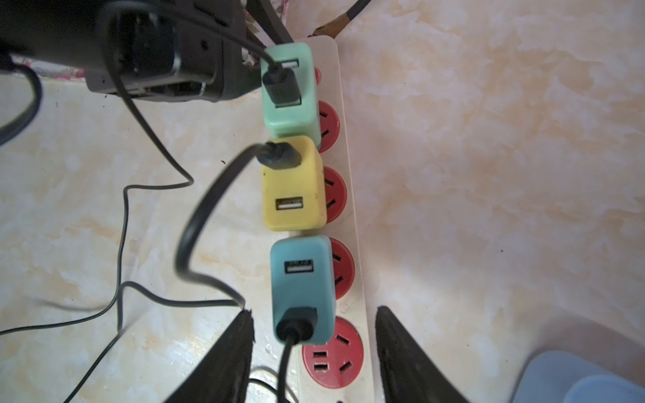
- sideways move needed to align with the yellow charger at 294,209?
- Left: 10 millimeters
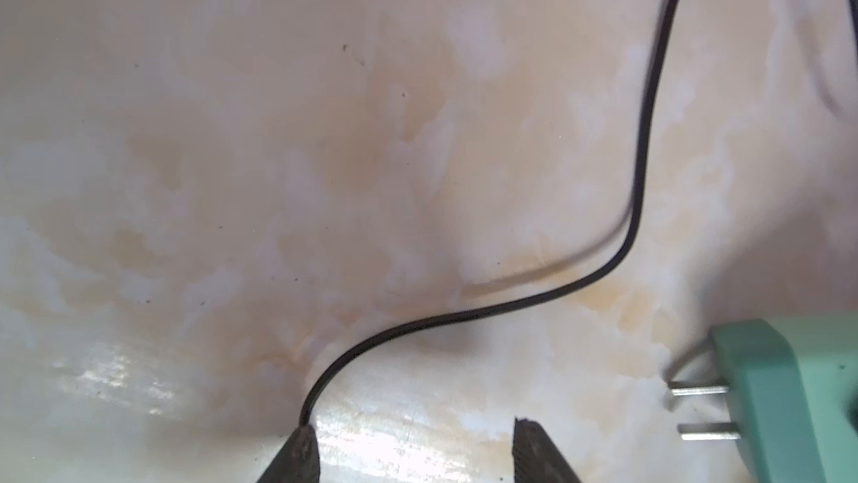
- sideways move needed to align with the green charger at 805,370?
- Right: 103 millimeters
